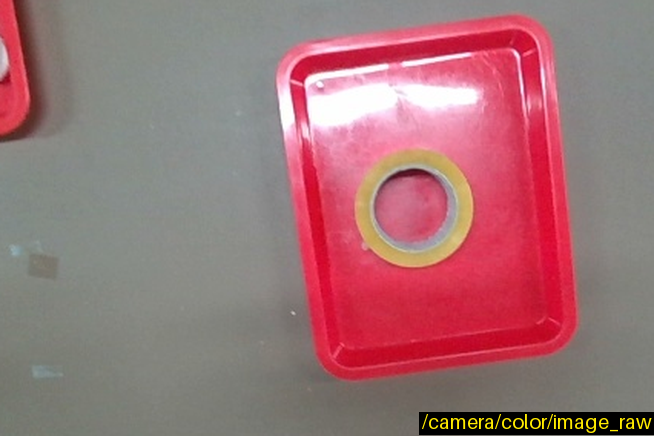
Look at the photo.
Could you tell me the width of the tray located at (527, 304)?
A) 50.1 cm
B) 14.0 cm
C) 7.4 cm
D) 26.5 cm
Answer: D
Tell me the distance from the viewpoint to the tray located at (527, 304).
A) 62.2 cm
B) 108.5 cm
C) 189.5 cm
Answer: A
